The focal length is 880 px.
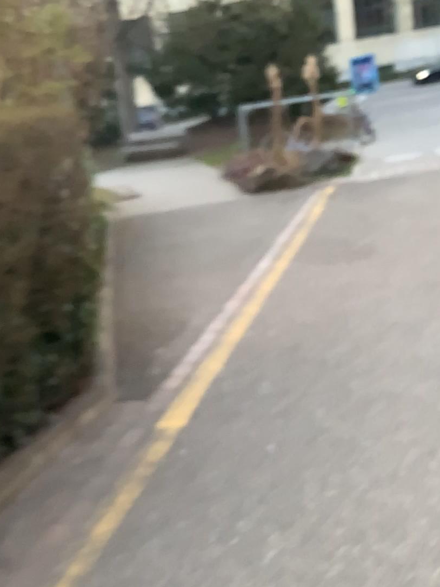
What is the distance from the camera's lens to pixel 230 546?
2.85 m

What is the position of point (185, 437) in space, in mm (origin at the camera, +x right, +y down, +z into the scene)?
(-154, 646, 3912)

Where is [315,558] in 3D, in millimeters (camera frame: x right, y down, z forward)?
(298, 827, 2704)

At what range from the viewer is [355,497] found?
10.1ft

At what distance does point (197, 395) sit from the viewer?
4.43 meters

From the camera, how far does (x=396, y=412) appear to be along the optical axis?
151 inches

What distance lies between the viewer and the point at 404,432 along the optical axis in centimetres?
360

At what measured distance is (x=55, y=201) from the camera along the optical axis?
4.14 meters

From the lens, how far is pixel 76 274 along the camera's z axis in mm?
4424

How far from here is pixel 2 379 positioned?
3676 mm

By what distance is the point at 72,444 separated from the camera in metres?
4.01
